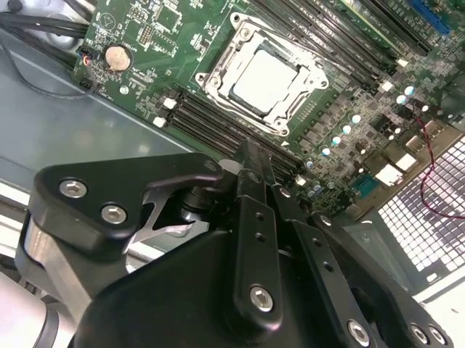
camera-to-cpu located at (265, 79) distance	24.9 cm
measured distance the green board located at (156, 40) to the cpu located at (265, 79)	9.7 cm
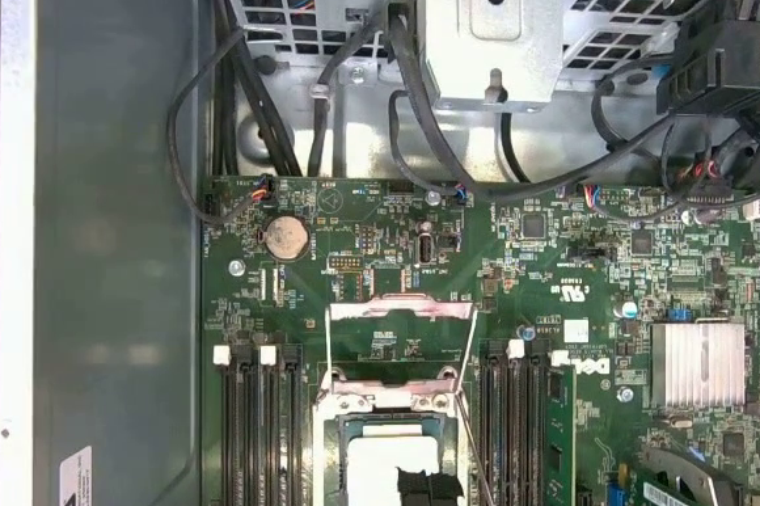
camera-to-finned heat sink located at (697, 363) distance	26.4 cm
